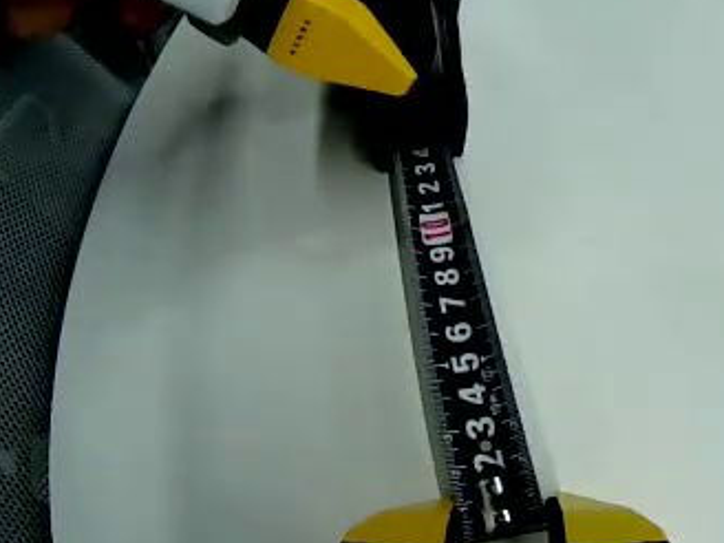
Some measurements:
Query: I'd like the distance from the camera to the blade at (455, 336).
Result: 13.3 centimetres.
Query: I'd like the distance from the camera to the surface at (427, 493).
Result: 12.7 centimetres.
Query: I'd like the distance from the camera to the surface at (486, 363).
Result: 12.6 centimetres.
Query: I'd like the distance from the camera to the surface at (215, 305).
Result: 18.4 centimetres.
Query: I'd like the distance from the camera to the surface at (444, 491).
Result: 11.8 centimetres.
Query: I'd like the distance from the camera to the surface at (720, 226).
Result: 14.1 centimetres.
